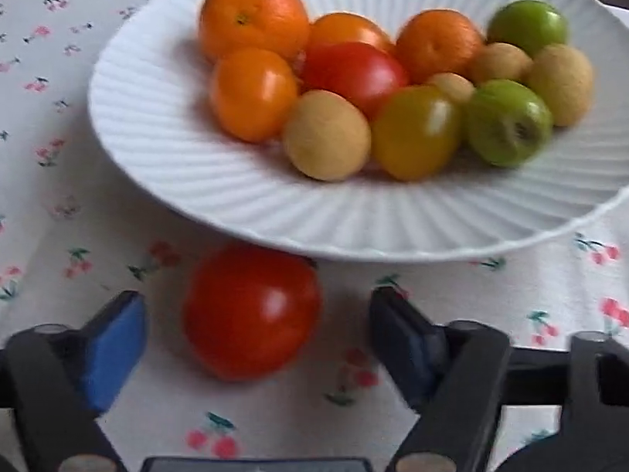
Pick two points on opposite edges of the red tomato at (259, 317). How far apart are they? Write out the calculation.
Physical size ≈ 3.5 cm
Opposite edges: (184, 299), (313, 331)
Size in the image = √((313 − 184)² + (331 − 299)²) = 133 px
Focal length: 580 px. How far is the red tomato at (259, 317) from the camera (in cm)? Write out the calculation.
Depth = focal length × physical size ÷ size in the image = 580 × 3.5 ÷ 133 = 15.3 cm
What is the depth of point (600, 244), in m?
0.171
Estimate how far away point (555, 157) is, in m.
0.164
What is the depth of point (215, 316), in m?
0.142
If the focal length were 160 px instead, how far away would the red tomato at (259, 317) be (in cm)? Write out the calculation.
Depth = focal length × physical size ÷ size in the image = 160 × 3.5 ÷ 133 = 4.2 cm
